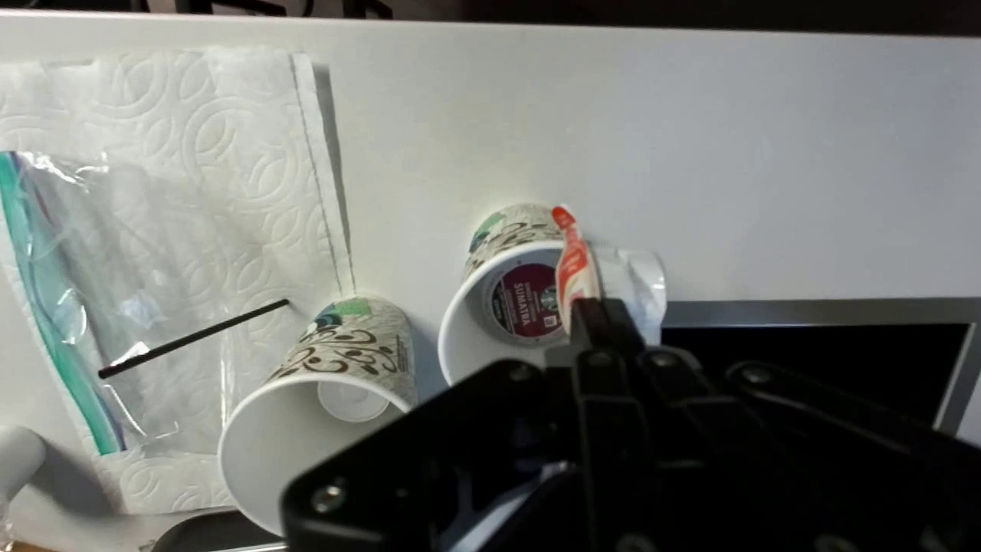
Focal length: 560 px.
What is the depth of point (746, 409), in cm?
10.2
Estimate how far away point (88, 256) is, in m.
0.31
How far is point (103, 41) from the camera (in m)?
0.27
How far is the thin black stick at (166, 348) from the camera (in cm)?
33.1
